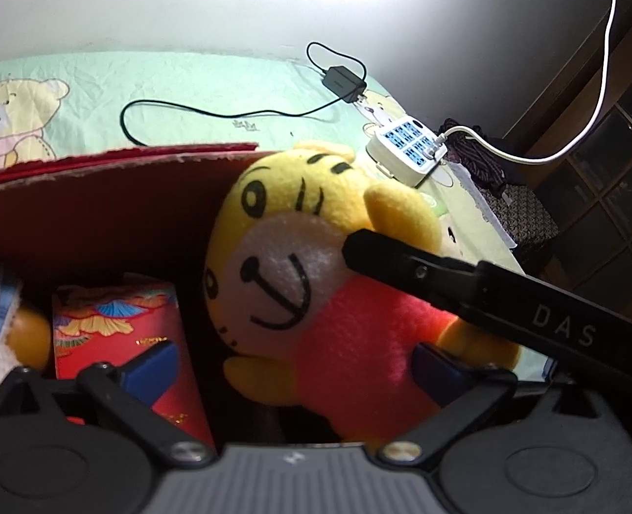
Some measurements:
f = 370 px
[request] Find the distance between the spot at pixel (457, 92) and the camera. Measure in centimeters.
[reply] 93.0
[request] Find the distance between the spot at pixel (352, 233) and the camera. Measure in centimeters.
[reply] 14.9
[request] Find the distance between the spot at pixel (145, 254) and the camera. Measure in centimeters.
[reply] 20.4
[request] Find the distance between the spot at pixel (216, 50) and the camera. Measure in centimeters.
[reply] 50.7
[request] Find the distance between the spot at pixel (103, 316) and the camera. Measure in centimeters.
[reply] 17.9
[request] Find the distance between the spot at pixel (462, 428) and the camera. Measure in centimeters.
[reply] 6.7
